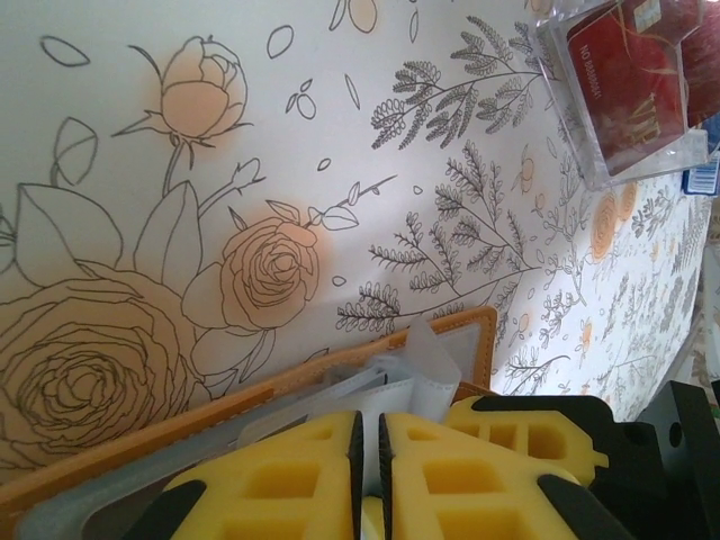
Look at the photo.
Question: So how far away from us is the spot at pixel (311, 197) in this picture, in centimetres?
Answer: Roughly 10.3 centimetres

Question: Find which of the spot at pixel (361, 216) and the spot at pixel (431, 303) lies farther from the camera.
Answer: The spot at pixel (431, 303)

Question: Tell me whether the spot at pixel (143, 477) is closer to the camera than the spot at pixel (498, 356). Reply YES or NO.
Answer: YES

